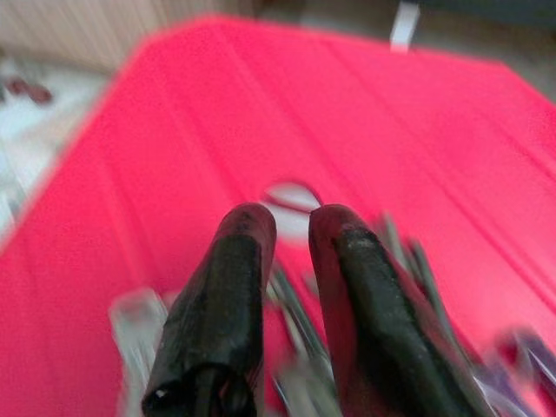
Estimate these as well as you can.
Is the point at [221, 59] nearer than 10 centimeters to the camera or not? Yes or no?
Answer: No.
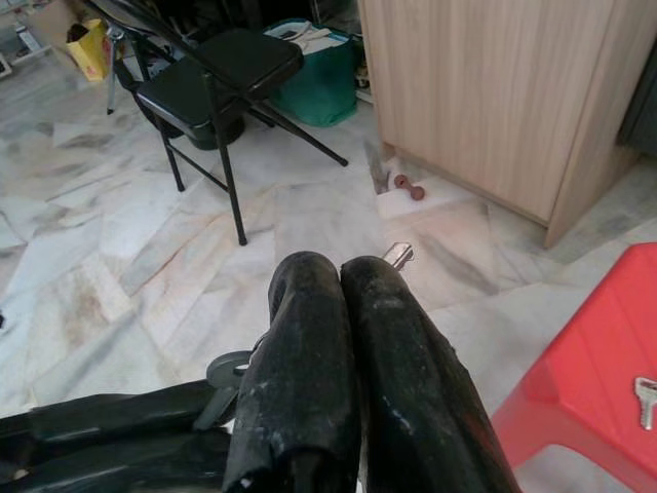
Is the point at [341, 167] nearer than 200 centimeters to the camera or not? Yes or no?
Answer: Yes.
